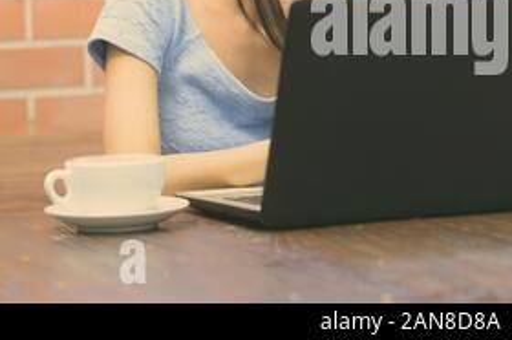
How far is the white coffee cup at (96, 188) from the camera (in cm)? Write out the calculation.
Opposite edges: (43, 186), (164, 182)
Real span ≈ 12.8 cm
Apparent span = √((164 − 43)² + (186 − 182)²) = 121 px
Focal length ≈ 2410 px
Depth = focal length × real span / apparent span = 2410 × 12.8 / 121 = 254.9 cm
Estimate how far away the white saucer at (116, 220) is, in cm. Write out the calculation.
Opposite edges: (46, 214), (189, 204)
Real span ≈ 15.1 cm
Apparent span = √((189 − 46)² + (214 − 204)²) = 143 px
Depth = focal length × real span / apparent span = 2410 × 15.1 / 143 = 254.5 cm
